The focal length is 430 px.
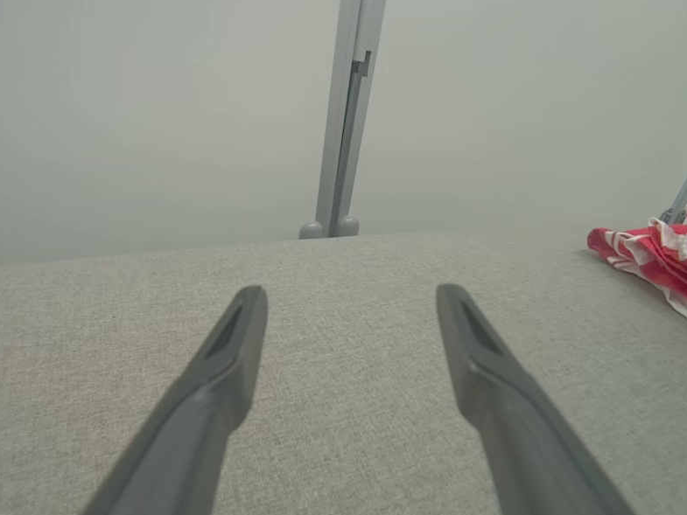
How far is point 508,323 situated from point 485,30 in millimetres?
539

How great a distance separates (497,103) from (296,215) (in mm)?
394

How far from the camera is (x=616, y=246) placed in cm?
39.4

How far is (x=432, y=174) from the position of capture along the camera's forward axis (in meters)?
0.75

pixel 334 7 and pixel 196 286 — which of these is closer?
pixel 196 286

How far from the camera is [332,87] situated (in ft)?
1.95

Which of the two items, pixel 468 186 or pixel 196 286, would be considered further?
pixel 468 186

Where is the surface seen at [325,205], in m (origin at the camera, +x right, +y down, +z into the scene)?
(-0.028, -0.083, 0.691)

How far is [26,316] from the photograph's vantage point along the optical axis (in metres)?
0.25

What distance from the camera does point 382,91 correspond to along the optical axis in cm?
63.7

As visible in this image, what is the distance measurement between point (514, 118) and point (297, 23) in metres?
0.42

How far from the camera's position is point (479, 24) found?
635mm

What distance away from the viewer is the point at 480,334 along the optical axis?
8.5 cm

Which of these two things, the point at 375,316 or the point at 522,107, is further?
the point at 522,107

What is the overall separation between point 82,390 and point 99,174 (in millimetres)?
394

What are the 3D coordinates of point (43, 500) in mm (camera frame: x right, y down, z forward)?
(-110, 89, 162)

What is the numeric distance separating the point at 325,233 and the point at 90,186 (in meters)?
0.34

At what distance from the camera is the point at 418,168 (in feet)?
2.41

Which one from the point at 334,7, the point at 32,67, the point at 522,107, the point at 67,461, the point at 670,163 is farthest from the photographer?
the point at 670,163

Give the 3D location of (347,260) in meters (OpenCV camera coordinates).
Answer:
(0.003, 0.002, 0.351)

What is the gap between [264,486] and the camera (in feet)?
0.57

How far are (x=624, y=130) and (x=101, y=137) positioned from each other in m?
0.93

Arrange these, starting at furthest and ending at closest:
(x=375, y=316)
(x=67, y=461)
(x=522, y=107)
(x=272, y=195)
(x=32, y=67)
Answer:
(x=522, y=107)
(x=272, y=195)
(x=32, y=67)
(x=375, y=316)
(x=67, y=461)
